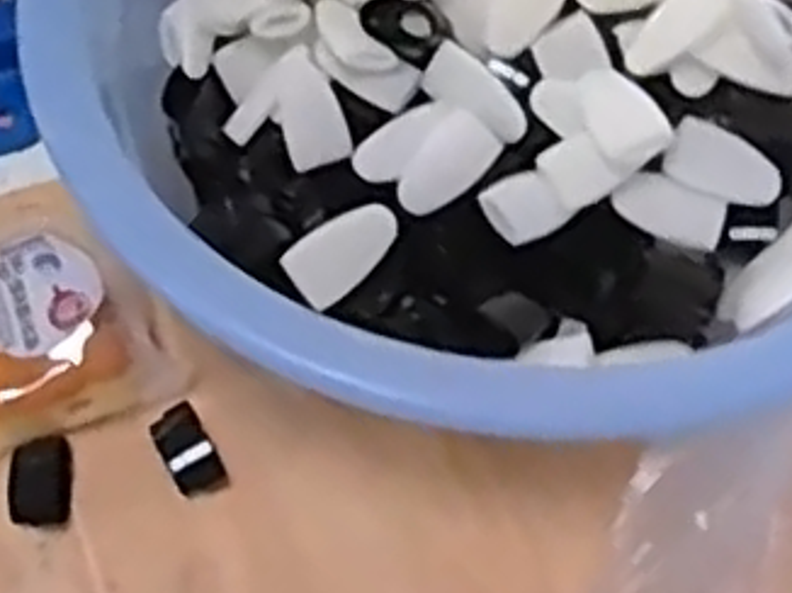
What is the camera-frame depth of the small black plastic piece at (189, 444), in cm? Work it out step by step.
Edge pixels: (166, 410), (210, 495)
True size across the view ≈ 3.5 cm
Size in pixels = √((210 - 166)² + (495 - 410)²) = 96 px
Focal length ≈ 1400 px
Distance from the camera = focal length · true size / size in pixels = 1400 · 3.5 / 96 = 51.0 cm
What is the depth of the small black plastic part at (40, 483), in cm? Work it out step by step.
Edge pixels: (46, 435), (46, 531)
True size across the view ≈ 3.4 cm
Size in pixels = 531 - 435 = 96 px
Distance from the camera = focal length · true size / size in pixels = 1400 · 3.4 / 96 = 49.6 cm
